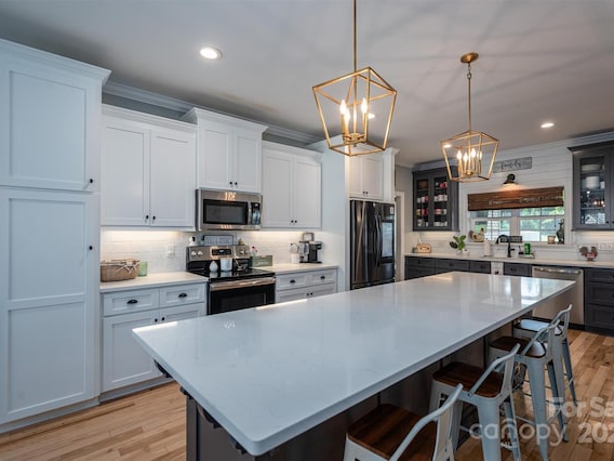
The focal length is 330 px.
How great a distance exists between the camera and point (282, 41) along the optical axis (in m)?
2.35

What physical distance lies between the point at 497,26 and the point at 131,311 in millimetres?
3367

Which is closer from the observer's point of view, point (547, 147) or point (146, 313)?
point (146, 313)

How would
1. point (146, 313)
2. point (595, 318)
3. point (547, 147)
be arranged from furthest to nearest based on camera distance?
point (547, 147) → point (595, 318) → point (146, 313)

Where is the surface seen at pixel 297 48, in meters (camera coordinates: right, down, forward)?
(-0.07, -1.35, 2.43)

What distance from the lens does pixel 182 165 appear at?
10.6 ft

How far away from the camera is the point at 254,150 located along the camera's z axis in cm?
368

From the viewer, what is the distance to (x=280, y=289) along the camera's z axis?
3.60 metres

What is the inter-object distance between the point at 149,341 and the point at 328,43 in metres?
2.21

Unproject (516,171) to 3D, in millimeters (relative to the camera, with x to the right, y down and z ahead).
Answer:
(3398, -957, 5252)

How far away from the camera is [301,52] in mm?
2486

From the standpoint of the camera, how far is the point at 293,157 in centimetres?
418

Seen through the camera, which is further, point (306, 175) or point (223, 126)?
point (306, 175)

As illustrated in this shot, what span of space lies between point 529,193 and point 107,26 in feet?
18.5

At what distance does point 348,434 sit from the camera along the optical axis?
1138 mm

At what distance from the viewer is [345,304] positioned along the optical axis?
6.56ft

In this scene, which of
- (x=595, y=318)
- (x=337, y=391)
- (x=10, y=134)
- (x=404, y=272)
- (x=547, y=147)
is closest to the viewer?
(x=337, y=391)

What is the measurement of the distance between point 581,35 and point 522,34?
403 millimetres

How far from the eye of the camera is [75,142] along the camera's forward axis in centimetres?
244

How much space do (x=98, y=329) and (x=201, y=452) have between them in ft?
5.10

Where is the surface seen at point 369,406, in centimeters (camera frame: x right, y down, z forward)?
(28, 79, 148)

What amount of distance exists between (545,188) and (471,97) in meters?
2.67

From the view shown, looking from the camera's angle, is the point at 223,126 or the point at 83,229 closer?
the point at 83,229
